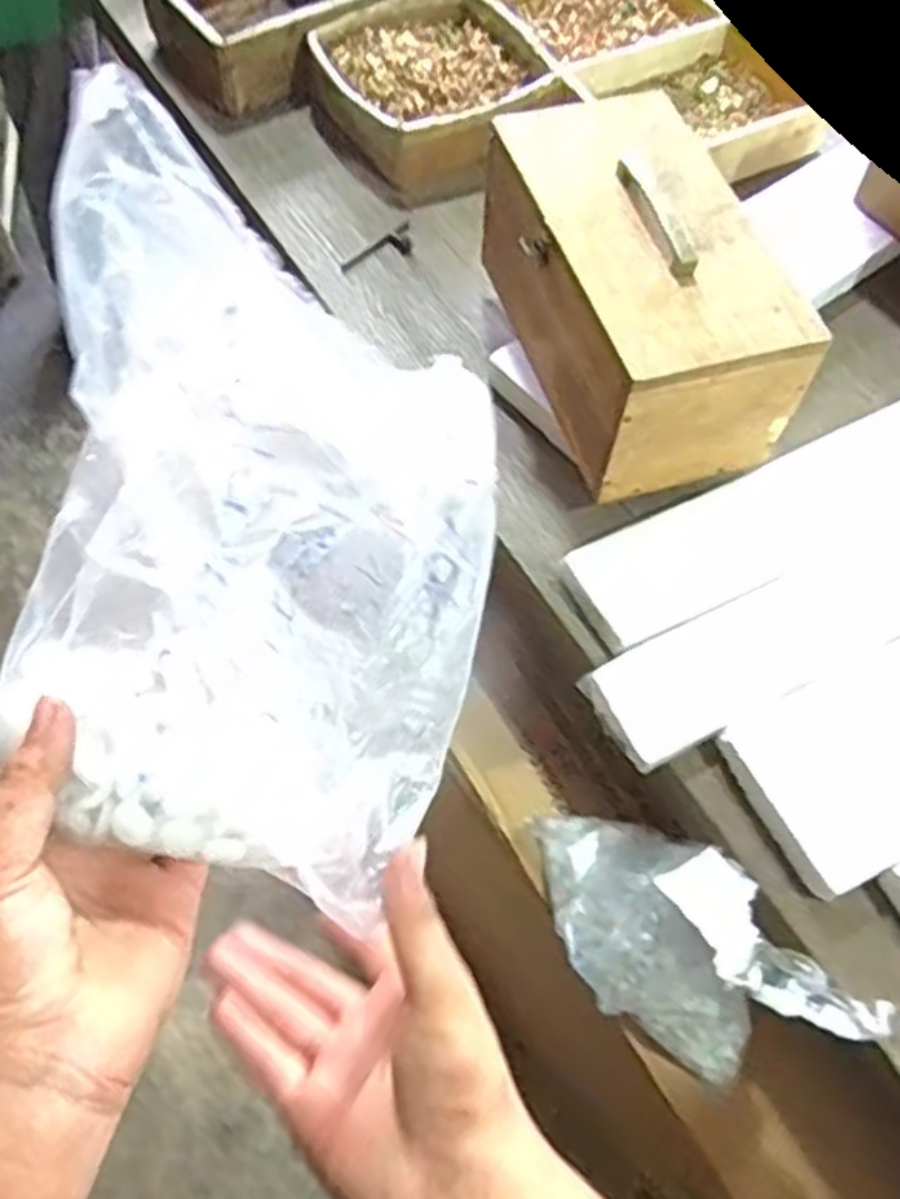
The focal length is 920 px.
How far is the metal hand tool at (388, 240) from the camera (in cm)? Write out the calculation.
Edge pixels: (341, 273), (410, 228)
Actual size across the line of sight ~ 9.6 cm
Apparent size = sqrt((410 - 341)**2 + (273 - 228)**2) = 82 px
Distance = focal length * actual size / apparent size = 920 * 9.6 / 82 = 107.7 cm
